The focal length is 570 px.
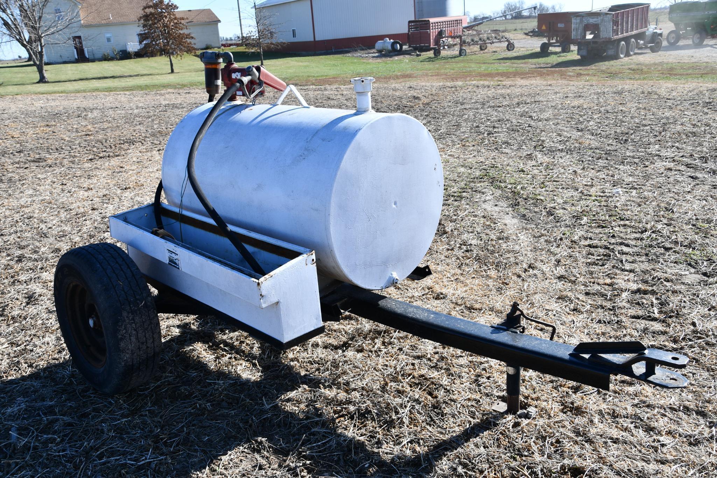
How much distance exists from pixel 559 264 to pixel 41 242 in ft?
18.3

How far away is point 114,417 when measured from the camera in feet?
11.5

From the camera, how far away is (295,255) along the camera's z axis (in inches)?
119

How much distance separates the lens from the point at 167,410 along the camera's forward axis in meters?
3.55

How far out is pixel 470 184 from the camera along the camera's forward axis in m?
7.82

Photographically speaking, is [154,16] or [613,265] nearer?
[613,265]

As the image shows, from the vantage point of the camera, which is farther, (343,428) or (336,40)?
(336,40)

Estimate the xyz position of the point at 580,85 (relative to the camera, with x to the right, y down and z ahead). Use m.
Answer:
(6.61, -4.58, 17.16)

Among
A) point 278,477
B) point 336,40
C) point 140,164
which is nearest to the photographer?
point 278,477

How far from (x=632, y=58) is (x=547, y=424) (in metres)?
27.7

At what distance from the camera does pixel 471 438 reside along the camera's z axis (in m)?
3.18

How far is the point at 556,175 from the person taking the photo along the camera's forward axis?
791 cm

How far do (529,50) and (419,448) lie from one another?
35.4 metres

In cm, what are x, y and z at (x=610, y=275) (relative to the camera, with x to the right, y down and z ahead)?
(218, 32, 497)

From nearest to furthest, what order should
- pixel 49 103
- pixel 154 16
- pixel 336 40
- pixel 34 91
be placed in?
pixel 49 103, pixel 34 91, pixel 154 16, pixel 336 40

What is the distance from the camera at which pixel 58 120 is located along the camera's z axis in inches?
623

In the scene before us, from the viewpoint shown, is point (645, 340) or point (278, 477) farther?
point (645, 340)

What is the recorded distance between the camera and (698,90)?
46.3 ft

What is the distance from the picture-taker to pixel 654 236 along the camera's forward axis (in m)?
5.65

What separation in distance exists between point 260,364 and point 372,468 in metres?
1.33

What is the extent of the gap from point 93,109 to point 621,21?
2276 cm

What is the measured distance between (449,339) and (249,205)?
1.48m

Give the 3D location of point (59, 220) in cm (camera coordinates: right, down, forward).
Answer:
(-377, -24, 726)
